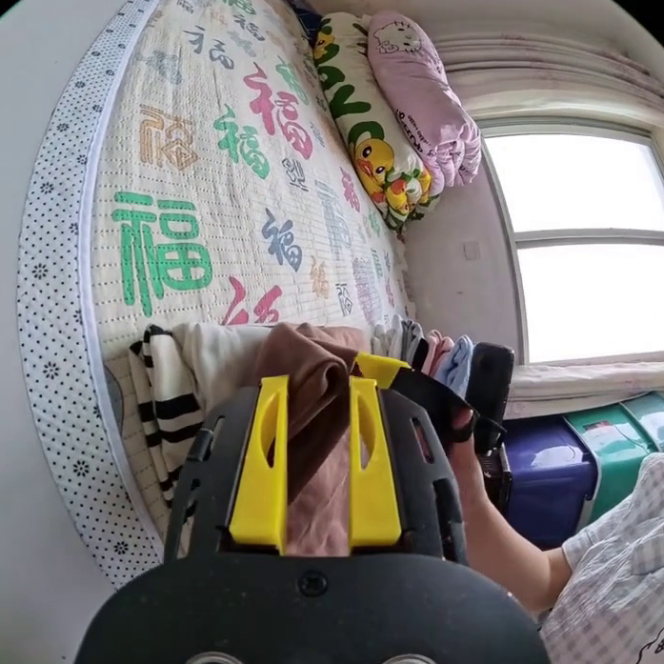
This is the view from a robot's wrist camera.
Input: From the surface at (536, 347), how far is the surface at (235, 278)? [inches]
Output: 53.6 inches
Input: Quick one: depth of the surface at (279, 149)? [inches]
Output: 12.6 inches
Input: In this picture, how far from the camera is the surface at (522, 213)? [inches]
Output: 41.3 inches
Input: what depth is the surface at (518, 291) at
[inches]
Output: 37.8 inches
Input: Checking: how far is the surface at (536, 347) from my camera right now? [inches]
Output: 42.0 inches
